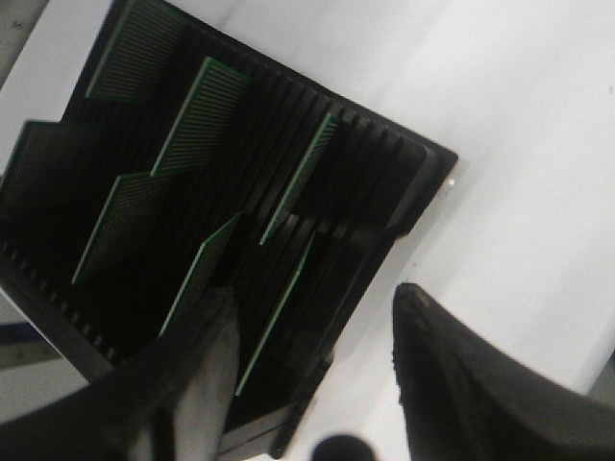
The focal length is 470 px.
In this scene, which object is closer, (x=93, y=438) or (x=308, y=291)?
(x=93, y=438)

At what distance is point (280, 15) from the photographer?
1.063 ft

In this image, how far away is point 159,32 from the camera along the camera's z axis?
0.277m

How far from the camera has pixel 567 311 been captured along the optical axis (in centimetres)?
23.3

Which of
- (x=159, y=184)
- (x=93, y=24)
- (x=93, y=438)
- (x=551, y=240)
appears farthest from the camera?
(x=93, y=24)

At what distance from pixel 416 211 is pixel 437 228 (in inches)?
0.66

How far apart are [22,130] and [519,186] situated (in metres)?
0.271

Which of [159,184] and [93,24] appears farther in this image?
[93,24]

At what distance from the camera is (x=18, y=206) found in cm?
28.1

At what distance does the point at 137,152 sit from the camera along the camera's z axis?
30.9 cm

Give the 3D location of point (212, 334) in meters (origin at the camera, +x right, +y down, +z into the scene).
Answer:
(-0.020, 0.026, 0.099)

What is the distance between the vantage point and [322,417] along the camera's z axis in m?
0.272

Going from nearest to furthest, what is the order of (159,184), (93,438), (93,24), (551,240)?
(93,438) → (551,240) → (159,184) → (93,24)

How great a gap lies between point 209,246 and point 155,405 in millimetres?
154

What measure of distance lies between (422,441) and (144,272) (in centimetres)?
22.0

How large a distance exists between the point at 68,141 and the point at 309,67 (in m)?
0.158

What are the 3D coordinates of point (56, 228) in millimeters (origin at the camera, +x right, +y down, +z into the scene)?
(-150, 11, 283)

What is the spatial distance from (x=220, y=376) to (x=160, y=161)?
142mm

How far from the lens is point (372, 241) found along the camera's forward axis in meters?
0.245

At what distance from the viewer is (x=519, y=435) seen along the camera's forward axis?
0.061 m

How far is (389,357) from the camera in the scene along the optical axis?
10.28 inches

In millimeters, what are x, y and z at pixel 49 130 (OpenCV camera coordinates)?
(-150, -46, 276)

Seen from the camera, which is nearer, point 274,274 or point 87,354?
point 87,354
